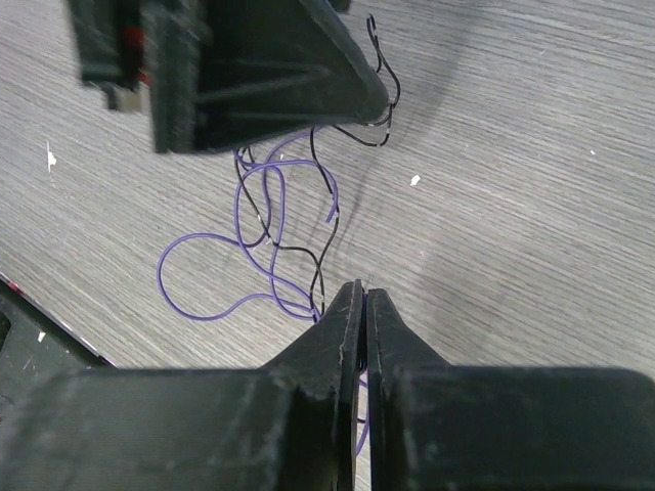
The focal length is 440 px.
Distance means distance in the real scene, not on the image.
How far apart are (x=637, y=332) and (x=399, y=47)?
0.178 metres

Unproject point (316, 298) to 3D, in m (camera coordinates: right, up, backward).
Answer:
(-0.005, -0.029, -0.243)

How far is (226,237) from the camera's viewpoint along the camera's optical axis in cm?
27.1

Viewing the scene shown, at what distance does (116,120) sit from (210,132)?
0.678ft

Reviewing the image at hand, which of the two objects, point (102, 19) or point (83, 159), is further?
point (83, 159)

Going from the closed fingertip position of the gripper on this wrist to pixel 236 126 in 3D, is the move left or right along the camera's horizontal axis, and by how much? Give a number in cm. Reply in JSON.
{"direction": "left", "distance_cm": 4.2}

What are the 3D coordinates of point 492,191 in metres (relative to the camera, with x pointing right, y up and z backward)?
(0.079, 0.026, -0.204)

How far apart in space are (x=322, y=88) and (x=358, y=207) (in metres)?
0.090

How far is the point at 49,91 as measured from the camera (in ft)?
1.147

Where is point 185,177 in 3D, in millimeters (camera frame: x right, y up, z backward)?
(-88, 43, -288)

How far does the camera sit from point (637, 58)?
179mm

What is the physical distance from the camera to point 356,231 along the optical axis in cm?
23.4

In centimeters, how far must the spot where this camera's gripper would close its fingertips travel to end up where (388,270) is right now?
7.9

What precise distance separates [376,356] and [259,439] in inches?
2.24

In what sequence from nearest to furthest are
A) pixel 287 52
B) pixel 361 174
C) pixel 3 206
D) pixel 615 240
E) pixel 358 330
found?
pixel 358 330, pixel 287 52, pixel 615 240, pixel 361 174, pixel 3 206

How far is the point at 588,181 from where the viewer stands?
0.186m

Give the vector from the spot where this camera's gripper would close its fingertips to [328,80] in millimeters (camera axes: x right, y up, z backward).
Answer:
(-12, 73, -2)

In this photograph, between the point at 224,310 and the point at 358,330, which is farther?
the point at 224,310

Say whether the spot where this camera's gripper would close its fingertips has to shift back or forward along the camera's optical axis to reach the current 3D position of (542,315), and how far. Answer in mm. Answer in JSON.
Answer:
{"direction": "forward", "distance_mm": 43}

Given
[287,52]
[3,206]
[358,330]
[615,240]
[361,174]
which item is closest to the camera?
[358,330]

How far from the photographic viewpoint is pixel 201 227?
281 millimetres

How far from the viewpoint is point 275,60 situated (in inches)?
5.49

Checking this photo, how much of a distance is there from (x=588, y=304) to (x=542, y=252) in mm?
30

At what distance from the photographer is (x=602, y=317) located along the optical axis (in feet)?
0.593

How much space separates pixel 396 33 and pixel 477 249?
121 millimetres

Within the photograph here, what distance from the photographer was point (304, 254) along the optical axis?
24.8 centimetres
